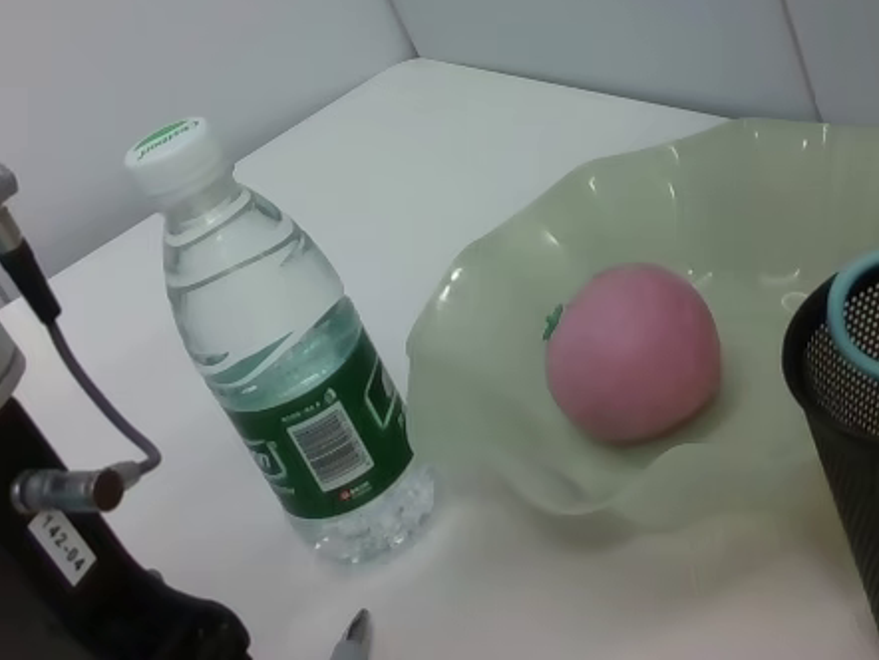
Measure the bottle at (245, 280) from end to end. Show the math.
Real size ≈ 18.0 cm
Opposite edges: (167, 128), (386, 552)
Size in pixels = sqrt((386 - 167)^2 + (552 - 128)^2) = 477 px
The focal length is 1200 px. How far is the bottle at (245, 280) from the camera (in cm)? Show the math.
Depth = focal length * real size / size in pixels = 1200 * 18.0 / 477 = 45.3 cm
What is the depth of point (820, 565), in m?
0.376
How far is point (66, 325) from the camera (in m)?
0.759
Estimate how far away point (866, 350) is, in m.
0.321
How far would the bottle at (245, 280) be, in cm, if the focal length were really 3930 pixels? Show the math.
Depth = focal length * real size / size in pixels = 3930 * 18.0 / 477 = 148.3 cm
